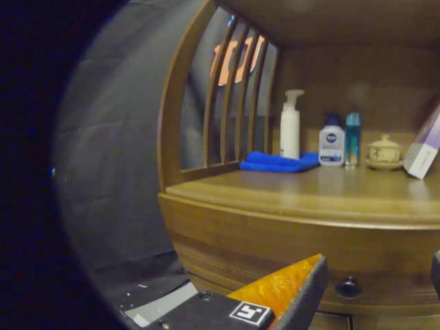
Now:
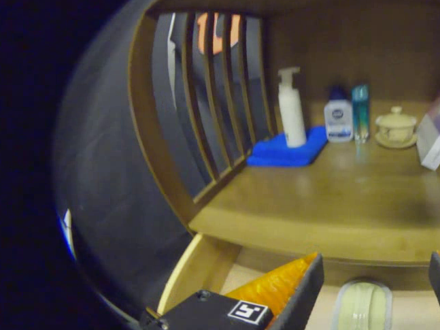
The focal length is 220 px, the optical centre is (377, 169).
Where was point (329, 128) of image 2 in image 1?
[322, 152]
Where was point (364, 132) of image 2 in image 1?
[354, 159]
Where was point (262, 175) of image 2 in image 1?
[252, 175]
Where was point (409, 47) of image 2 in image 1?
[397, 83]
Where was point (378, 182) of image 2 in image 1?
[366, 182]
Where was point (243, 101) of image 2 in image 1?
[249, 114]
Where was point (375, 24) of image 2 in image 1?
[370, 64]
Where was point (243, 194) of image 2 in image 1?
[230, 181]
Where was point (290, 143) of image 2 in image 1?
[284, 155]
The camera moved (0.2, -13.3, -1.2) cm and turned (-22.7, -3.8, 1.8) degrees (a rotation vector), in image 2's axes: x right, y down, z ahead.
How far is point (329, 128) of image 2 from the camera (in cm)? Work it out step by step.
Match in image 1: (322, 152)
Lens distortion: too large to triangulate
Depth by eye ≈ 46.6 cm
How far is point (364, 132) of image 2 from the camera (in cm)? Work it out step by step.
Match in image 1: (354, 159)
Lens distortion: too large to triangulate
Depth by eye ≈ 47.9 cm
